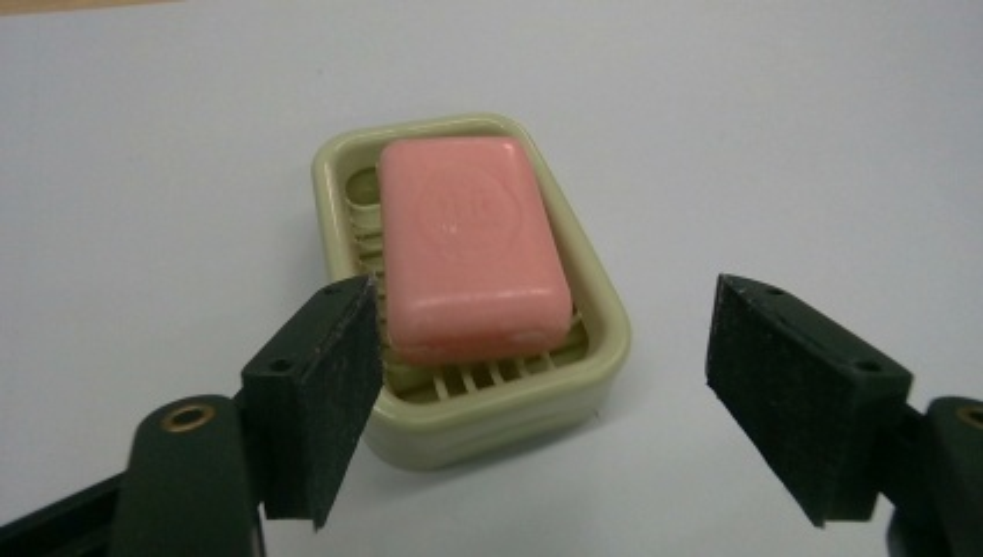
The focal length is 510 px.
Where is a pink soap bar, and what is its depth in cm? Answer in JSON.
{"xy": [478, 307], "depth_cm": 14.3}
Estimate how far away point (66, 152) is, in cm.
22.0
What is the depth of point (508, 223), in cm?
15.9
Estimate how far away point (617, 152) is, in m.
0.24
